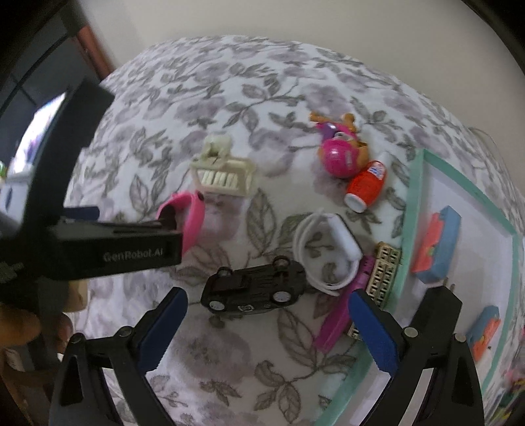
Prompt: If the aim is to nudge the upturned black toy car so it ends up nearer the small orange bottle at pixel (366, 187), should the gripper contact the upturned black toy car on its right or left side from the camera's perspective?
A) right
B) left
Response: B

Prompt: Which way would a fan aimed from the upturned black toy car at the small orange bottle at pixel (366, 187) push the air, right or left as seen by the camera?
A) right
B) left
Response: A

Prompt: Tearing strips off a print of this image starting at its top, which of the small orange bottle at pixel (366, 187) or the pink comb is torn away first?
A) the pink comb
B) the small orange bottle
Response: B

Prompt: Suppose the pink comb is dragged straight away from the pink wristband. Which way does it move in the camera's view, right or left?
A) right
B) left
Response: A

